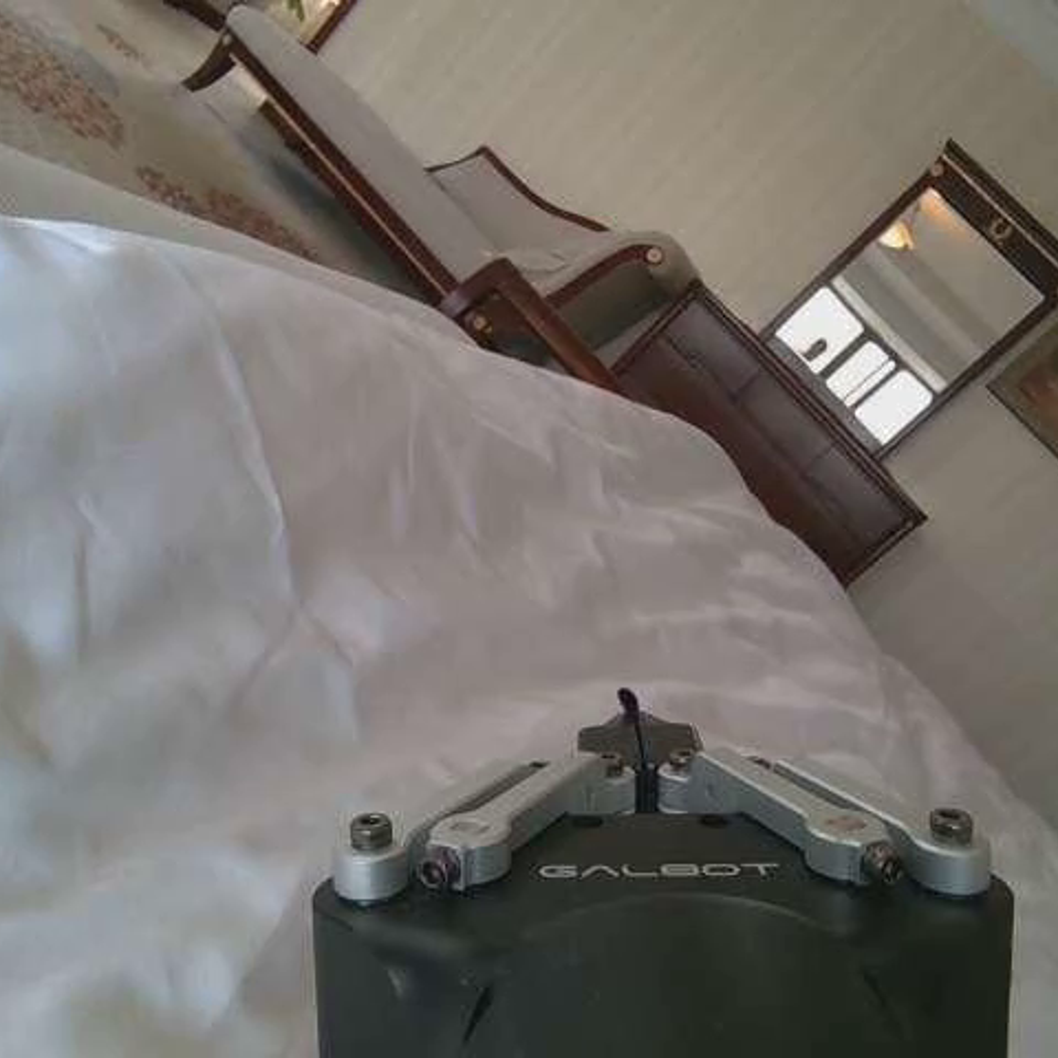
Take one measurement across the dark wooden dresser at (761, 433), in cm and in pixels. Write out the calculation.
Physical size ≈ 110.3 cm
Edge pixels: (652, 327), (883, 551)
Apparent size = sqrt((883 - 652)^2 + (551 - 327)^2) = 322 px
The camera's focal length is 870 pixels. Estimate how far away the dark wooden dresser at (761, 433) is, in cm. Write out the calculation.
Depth = focal length * physical size / apparent size = 870 * 110.3 / 322 = 298.0 cm
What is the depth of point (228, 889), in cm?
18.5
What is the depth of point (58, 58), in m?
2.33
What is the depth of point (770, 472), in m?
2.98
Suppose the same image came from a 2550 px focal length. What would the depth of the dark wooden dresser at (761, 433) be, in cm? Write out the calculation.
Depth = focal length * physical size / apparent size = 2550 * 110.3 / 322 = 873.5 cm
